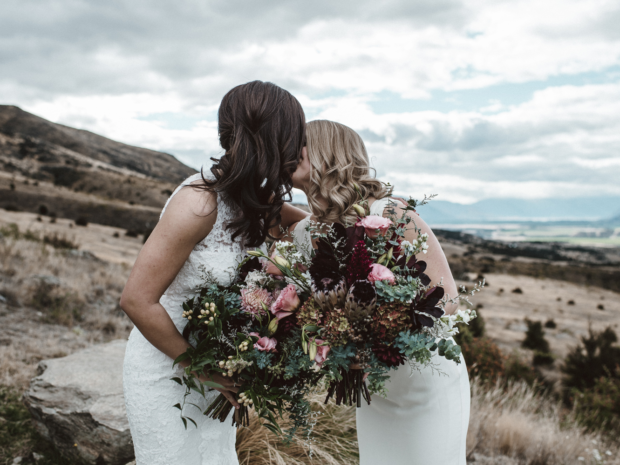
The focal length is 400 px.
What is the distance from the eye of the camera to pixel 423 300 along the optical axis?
1821 millimetres

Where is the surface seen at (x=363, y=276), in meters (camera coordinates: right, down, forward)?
(0.24, 0.20, 1.78)

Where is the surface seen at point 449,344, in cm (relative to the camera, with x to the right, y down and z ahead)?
(62, 50, 179)

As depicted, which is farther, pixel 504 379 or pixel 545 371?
pixel 545 371

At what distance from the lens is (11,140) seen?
78.3 m

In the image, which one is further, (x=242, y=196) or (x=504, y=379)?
(x=504, y=379)

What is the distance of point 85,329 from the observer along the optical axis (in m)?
7.65

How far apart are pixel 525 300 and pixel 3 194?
2077 inches

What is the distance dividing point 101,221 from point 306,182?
148ft

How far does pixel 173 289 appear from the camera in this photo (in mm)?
2294

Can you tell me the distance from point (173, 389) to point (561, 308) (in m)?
39.1

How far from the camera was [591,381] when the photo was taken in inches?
459

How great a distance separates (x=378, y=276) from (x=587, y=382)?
13381mm

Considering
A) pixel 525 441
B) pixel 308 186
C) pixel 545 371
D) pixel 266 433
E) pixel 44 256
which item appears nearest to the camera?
pixel 308 186

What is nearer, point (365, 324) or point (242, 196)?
point (365, 324)

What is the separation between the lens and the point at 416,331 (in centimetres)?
179

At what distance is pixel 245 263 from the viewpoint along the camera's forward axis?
216cm

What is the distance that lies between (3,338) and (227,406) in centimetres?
574

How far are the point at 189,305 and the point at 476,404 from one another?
4.79m

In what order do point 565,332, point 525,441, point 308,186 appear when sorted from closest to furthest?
point 308,186 → point 525,441 → point 565,332

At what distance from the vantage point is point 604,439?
6.04 metres

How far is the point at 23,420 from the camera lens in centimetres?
423

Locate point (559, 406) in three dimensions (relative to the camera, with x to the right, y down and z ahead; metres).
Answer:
(5.01, 3.48, 7.97)
